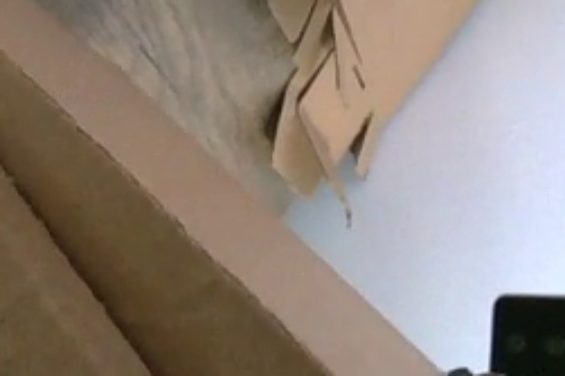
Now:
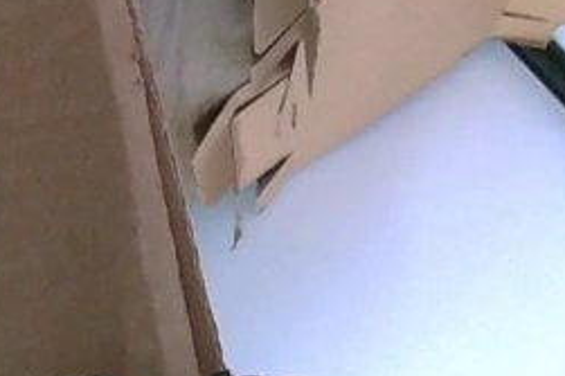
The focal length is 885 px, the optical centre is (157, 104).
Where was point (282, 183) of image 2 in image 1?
[376, 140]
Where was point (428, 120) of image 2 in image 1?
[498, 27]
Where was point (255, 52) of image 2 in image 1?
[290, 42]
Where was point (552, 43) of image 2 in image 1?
out of view
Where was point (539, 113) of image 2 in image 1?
out of view
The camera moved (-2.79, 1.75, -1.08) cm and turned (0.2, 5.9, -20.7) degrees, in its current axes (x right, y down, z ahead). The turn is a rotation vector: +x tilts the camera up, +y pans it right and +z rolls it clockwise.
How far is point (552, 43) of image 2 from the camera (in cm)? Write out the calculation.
In image 1: out of view, so can't triangulate
Depth ≈ 92.4 cm
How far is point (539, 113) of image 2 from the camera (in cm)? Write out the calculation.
In image 1: out of view, so can't triangulate
Depth ≈ 91.9 cm
